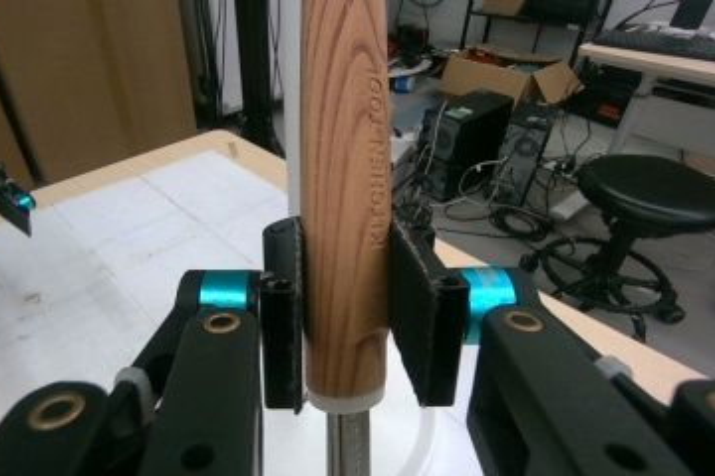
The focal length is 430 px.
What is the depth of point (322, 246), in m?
0.10
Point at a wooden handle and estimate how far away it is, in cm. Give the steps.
Position in the image: (344, 135)
Edges: (303, 206), (391, 205)
Size in the image = √((391 − 303)² + (206 − 205)²) = 88 px
Physical size ≈ 1.9 cm
Distance from the camera = focal length × physical size ÷ size in the image = 430 × 1.9 ÷ 88 = 9.3 cm
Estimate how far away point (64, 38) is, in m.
1.59
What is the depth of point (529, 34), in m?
2.75
